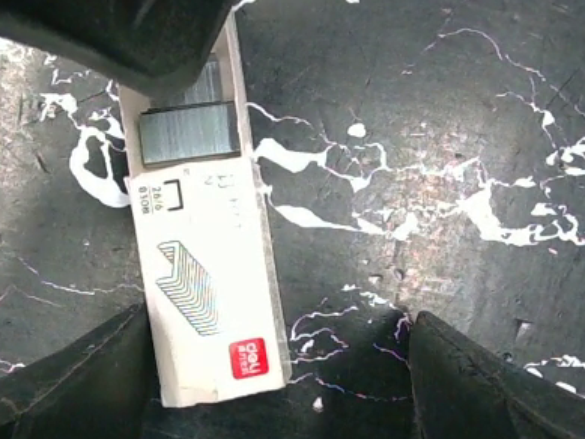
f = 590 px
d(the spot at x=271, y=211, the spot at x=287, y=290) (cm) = 2
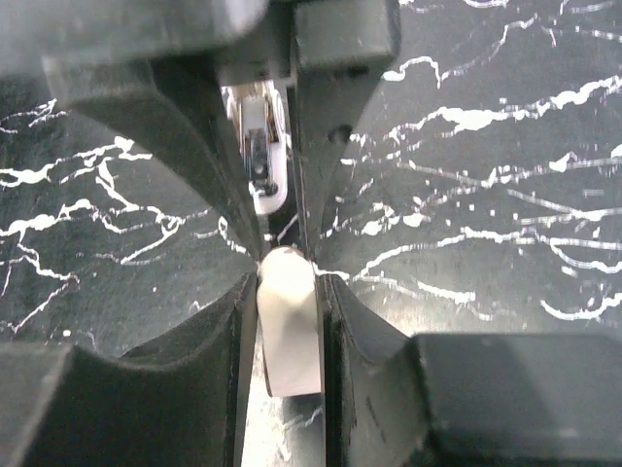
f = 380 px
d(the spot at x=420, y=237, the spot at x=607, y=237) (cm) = 9
